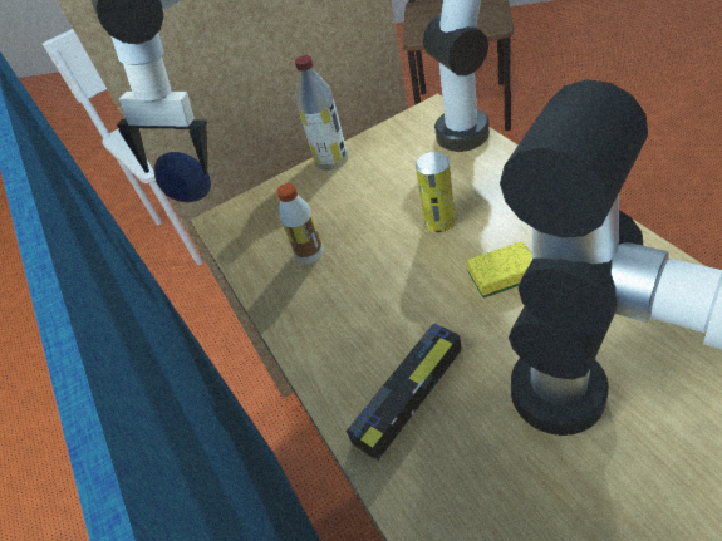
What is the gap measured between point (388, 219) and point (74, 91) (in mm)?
1654

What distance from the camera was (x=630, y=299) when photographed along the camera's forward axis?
1.707 ft

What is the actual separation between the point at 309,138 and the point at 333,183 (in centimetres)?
9.6

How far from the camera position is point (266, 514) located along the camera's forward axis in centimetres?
81.2

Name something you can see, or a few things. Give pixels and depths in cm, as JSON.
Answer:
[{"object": "bottle", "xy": [319, 117], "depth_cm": 108.4}, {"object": "bowl", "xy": [181, 177], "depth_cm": 93.6}, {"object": "can", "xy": [436, 191], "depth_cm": 92.5}, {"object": "sponge", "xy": [500, 269], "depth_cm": 87.8}]

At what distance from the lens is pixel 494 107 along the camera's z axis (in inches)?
108.59

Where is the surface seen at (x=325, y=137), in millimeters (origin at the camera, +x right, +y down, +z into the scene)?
(-66, -250, 1116)

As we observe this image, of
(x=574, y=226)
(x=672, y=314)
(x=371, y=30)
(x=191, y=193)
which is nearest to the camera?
(x=574, y=226)

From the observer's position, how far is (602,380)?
721mm

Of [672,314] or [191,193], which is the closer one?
[672,314]

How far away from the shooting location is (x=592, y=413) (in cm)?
69.7

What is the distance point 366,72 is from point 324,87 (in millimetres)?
323

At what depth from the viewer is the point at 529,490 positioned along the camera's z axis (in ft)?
2.246

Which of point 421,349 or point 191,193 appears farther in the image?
point 191,193

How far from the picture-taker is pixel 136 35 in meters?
0.772

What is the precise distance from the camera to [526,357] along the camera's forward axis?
646 mm

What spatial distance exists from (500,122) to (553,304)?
89.42 inches

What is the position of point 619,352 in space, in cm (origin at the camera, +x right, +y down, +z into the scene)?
(34.5, 10.9, 78.1)
